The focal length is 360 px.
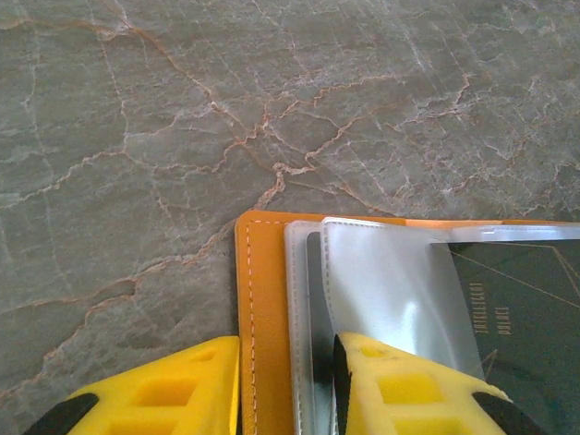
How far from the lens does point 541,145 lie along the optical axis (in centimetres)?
16.7

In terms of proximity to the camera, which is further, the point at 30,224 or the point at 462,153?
the point at 462,153

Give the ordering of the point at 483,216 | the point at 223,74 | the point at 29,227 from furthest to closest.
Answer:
1. the point at 483,216
2. the point at 223,74
3. the point at 29,227

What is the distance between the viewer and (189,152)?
0.353 ft

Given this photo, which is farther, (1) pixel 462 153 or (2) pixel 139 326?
(1) pixel 462 153

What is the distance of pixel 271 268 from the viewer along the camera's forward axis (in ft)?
0.34

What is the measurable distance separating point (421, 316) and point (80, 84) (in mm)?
121

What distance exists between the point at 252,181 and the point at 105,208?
4.2cm

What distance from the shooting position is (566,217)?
0.520 feet

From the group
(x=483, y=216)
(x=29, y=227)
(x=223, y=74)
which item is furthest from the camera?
(x=483, y=216)

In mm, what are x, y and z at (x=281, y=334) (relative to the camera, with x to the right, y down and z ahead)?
(-2, 32, 99)

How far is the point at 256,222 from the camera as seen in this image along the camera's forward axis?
0.349ft

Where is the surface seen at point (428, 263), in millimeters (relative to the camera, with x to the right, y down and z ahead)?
(45, 15, 118)

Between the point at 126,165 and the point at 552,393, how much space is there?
13.8cm

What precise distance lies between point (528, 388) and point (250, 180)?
4.05 inches

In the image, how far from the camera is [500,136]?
0.16 metres

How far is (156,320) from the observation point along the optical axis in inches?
3.61

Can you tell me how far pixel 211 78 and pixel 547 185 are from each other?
0.490 ft

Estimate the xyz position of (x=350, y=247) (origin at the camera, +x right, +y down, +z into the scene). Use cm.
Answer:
(1.8, 0.9, 11.2)

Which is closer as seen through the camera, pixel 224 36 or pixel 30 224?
pixel 30 224

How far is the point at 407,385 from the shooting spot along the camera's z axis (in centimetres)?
7.0

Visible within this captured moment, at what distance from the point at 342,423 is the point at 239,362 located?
2.8 centimetres

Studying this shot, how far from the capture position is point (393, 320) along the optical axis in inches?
4.28
